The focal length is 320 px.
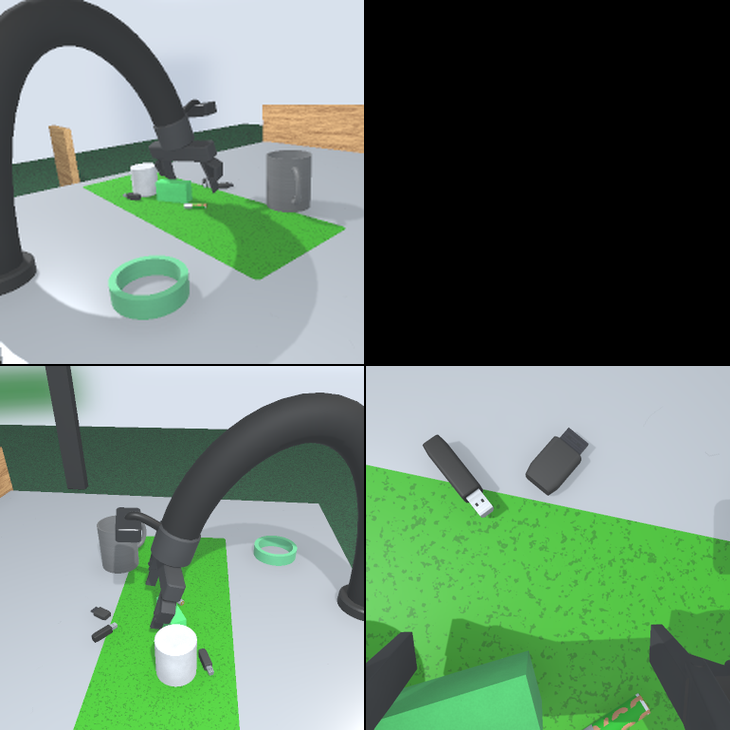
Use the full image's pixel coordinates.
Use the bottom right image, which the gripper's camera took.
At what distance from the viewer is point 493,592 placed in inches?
6.57

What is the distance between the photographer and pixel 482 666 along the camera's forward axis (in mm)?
158

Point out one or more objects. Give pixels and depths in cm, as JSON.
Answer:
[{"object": "plug", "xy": [458, 474], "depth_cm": 15.9}, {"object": "battery", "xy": [622, 715], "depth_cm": 15.3}, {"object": "block", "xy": [472, 700], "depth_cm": 12.2}]

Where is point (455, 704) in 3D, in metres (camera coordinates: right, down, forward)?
(-0.035, 0.059, 0.121)

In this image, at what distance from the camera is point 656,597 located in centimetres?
16.9

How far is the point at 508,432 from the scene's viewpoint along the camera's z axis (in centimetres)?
17.6

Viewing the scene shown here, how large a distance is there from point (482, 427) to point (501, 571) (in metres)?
0.080

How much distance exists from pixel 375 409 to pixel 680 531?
0.179m

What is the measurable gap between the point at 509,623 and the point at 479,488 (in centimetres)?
7.1

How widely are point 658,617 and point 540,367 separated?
155 millimetres

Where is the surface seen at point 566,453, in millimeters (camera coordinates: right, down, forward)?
(10, -49, 165)

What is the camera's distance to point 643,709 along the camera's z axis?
0.503 feet

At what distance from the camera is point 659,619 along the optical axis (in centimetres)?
16.8

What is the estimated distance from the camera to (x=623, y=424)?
17.8 centimetres

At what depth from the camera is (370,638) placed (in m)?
0.163
